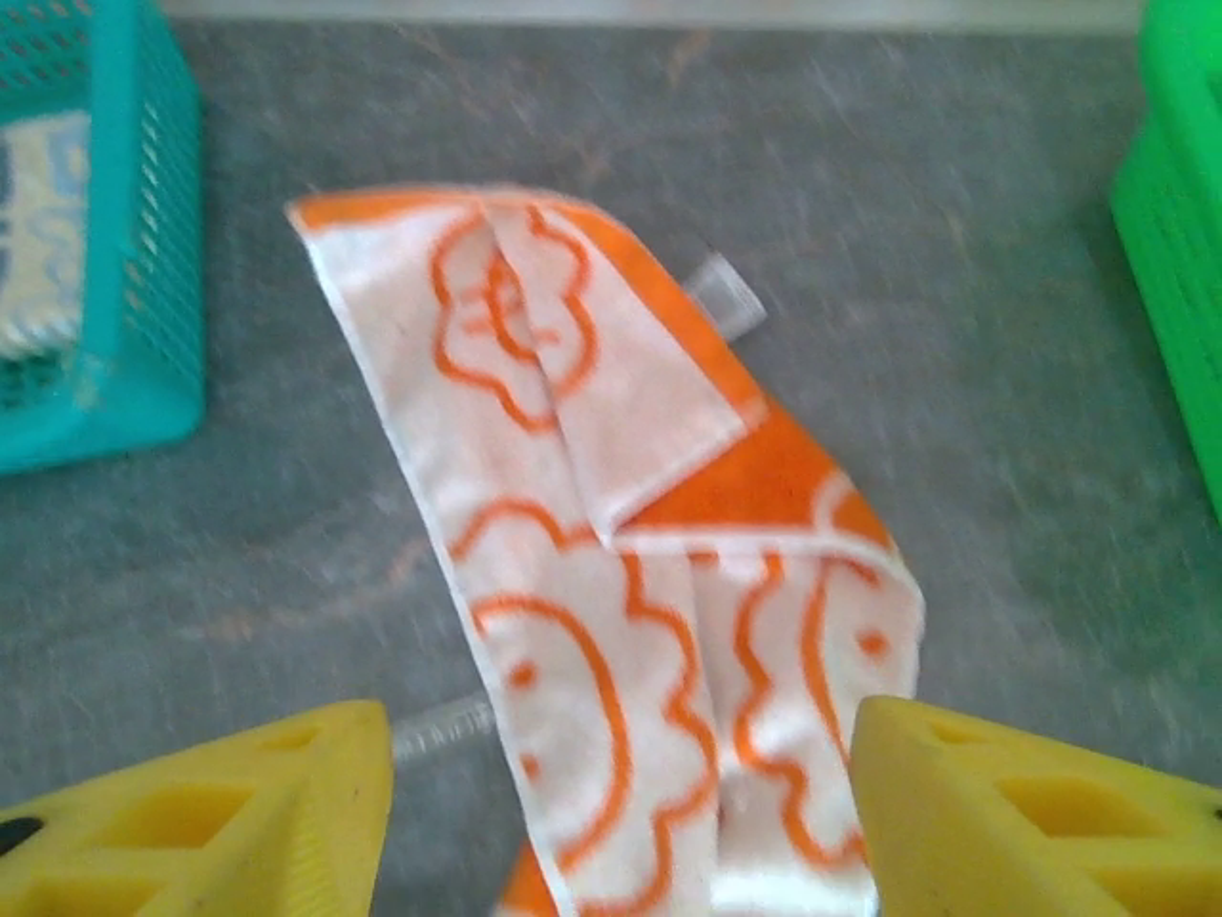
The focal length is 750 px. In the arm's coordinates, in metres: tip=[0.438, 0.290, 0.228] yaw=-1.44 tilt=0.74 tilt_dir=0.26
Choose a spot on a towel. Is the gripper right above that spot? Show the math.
Towel: pixel (684, 600)
Spot straight below the gripper: (680, 690)
Offset right in the image ~ 0.002 m
Offset up in the image ~ 0.032 m
Image right, in the arm's axes = (cos(yaw), sin(yaw)) = (cos(-1.44), sin(-1.44)) = (0.130, -0.991)
Image up, in the arm's axes = (-sin(yaw), cos(yaw)) = (0.991, 0.130)
Move = offset right * image right + offset up * image up = 0.002 * (0.130, -0.991) + 0.032 * (0.991, 0.130) = (0.032, 0.002) m
Goal = tip + move = (0.438, 0.290) + (0.032, 0.002) = (0.470, 0.292) m
Distance to move = sqrt(0.032**2 + 0.002**2) = 0.032 m
Lined up (within 0.02 m)? 0.032 >= 0.02, so no
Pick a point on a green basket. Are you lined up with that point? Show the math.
Green basket: pixel (83, 402)
Spot straight below the gripper: (680, 690)
Offset right in the image ~ -0.176 m
Offset up in the image ~ 0.086 m
Image right, in the arm's axes = (cos(yaw), sin(yaw)) = (cos(-1.44), sin(-1.44)) = (0.130, -0.991)
Image up, in the arm's axes = (-sin(yaw), cos(yaw)) = (0.991, 0.130)
Move = offset right * image right + offset up * image up = -0.176 * (0.130, -0.991) + 0.086 * (0.991, 0.130) = (0.062, 0.186) m
Goal = tip + move = (0.438, 0.290) + (0.062, 0.186) = (0.500, 0.476) m
Distance to move = sqrt(0.062**2 + 0.186**2) = 0.196 m
Lined up (within 0.02 m)? 0.196 >= 0.02, so no
